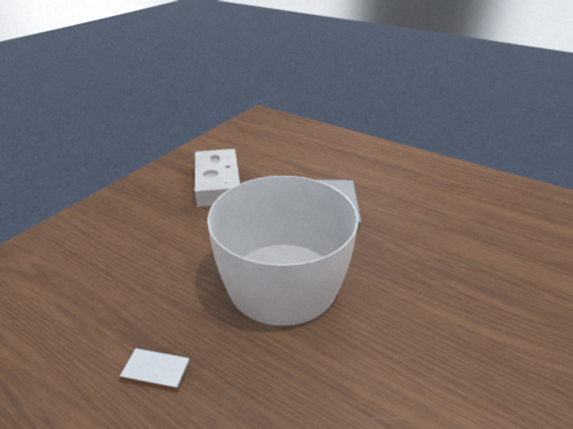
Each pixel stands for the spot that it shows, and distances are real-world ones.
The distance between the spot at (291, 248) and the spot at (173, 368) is 23 centimeters.
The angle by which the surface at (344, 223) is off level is 85°.
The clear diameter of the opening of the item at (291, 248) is 16 centimeters.
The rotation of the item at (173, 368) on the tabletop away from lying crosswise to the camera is 12°.
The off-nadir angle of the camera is 54°.
